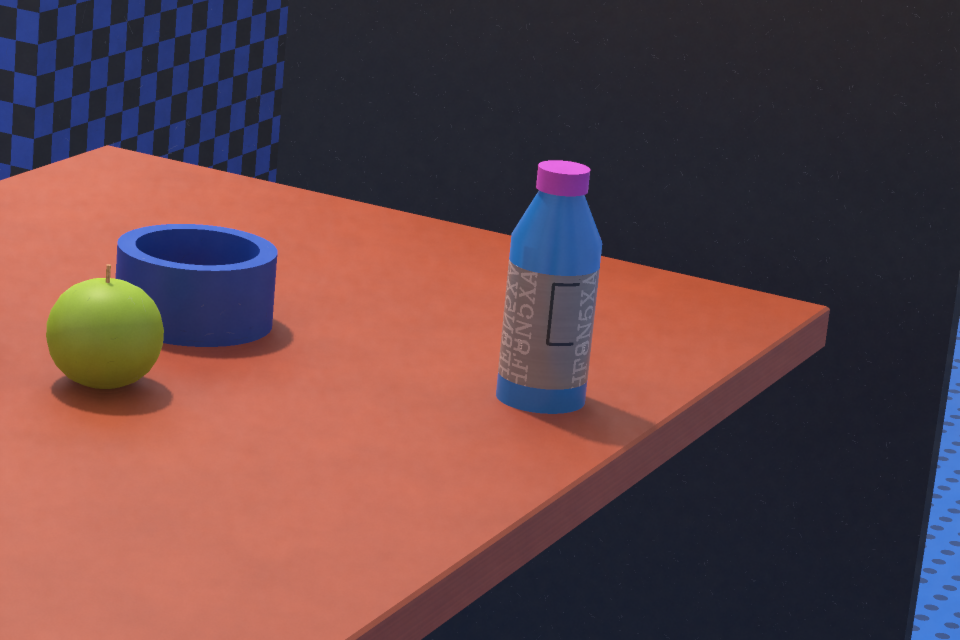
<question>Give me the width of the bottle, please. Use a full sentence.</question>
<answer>The real width of the bottle is roughly 5 cm.</answer>
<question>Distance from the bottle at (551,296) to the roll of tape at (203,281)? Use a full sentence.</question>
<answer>Taking depth into account, the roll of tape at (203,281) and the bottle at (551,296) are 22 cm apart.</answer>
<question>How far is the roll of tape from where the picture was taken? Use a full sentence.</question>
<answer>The image puts the roll of tape at a depth of 168 cm.</answer>
